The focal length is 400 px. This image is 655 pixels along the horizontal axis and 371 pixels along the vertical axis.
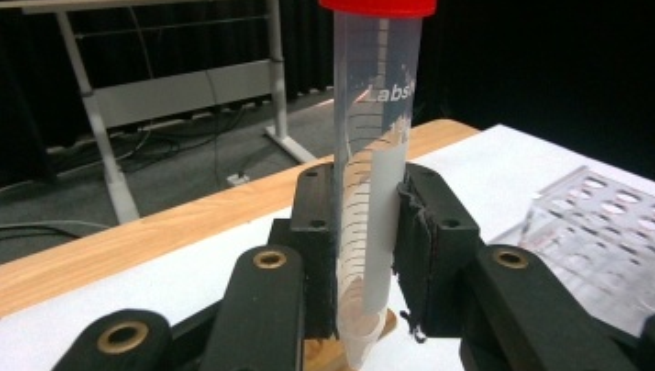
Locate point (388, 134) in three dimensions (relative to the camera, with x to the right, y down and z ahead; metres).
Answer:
(0.011, -0.009, 0.074)

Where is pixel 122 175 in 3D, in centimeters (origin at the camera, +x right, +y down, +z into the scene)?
(-81.5, -4.0, 157.7)

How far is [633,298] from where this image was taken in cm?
27.3

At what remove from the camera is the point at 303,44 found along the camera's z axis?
2258 mm

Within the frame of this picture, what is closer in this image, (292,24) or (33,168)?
(33,168)

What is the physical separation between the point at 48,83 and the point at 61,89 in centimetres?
5.3

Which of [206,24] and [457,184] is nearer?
[457,184]

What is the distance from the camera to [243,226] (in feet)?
1.24

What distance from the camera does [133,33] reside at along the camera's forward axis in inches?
66.75

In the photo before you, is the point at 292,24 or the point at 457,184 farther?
the point at 292,24

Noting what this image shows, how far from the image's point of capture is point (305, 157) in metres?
1.76

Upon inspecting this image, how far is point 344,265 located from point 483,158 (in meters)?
0.44

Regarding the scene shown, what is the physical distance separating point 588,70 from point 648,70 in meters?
0.13

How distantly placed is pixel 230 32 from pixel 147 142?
67.3 centimetres

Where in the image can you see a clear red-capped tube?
(371,173)

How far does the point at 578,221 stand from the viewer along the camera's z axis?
0.896ft

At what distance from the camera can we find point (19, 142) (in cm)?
132.3

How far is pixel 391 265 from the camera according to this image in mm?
97
